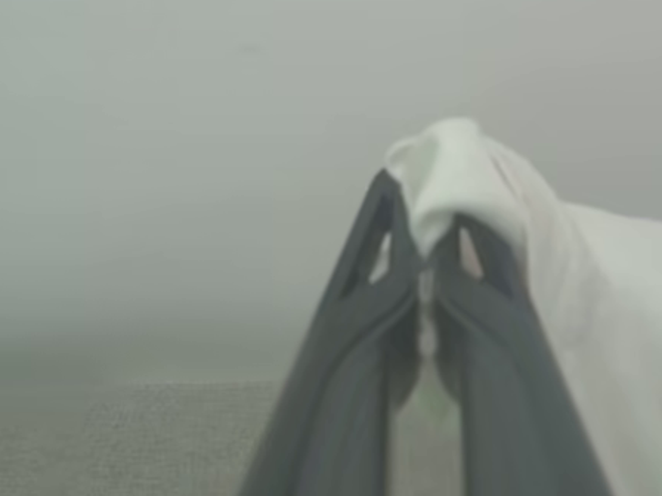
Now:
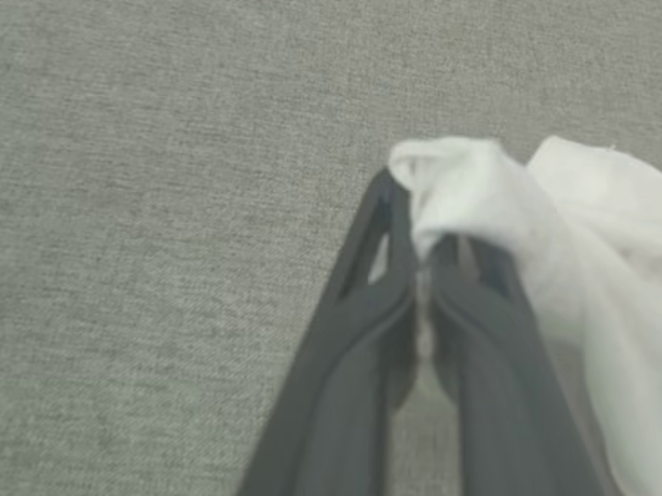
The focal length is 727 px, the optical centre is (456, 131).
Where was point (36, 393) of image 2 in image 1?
out of view
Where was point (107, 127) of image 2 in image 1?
out of view
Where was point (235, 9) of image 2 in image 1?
out of view
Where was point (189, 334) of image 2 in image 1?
out of view
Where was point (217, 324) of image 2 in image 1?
out of view
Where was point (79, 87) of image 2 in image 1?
out of view
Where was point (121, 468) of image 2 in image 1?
out of view
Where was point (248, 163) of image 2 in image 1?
out of view
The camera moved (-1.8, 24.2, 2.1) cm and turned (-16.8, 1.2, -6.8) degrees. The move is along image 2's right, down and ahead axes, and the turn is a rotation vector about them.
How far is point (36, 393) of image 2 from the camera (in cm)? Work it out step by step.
Same point in image 1: out of view, so can't triangulate
Depth by eye ~ 17.3 cm
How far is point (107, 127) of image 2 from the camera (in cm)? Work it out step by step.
Same point in image 1: out of view, so can't triangulate
Depth by eye ~ 22.1 cm
